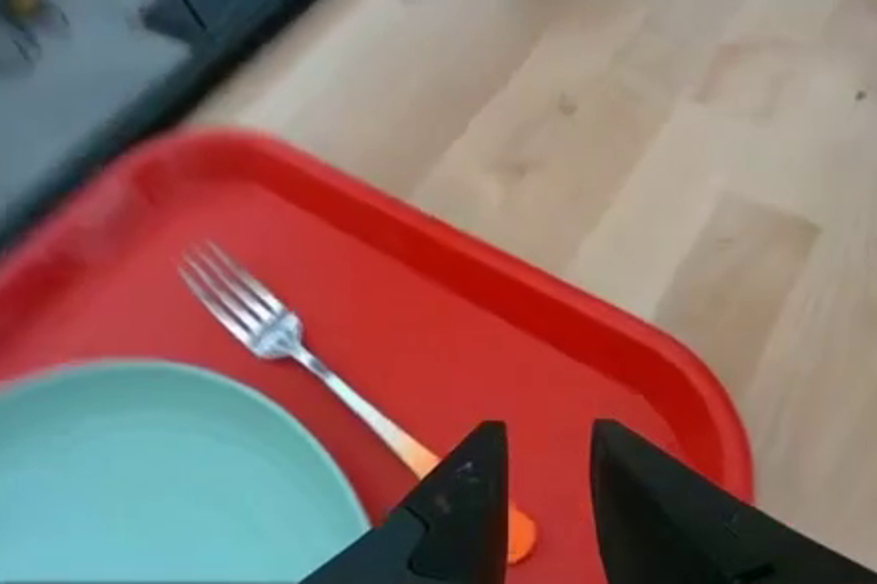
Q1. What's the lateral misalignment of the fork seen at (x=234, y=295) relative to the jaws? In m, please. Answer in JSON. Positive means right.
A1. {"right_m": -0.137}

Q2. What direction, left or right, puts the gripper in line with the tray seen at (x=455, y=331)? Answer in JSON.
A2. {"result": "left"}

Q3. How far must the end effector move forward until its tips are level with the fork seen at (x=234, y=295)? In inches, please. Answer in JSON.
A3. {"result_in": 8.2}

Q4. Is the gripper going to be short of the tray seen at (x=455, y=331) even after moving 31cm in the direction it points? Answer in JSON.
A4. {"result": false}

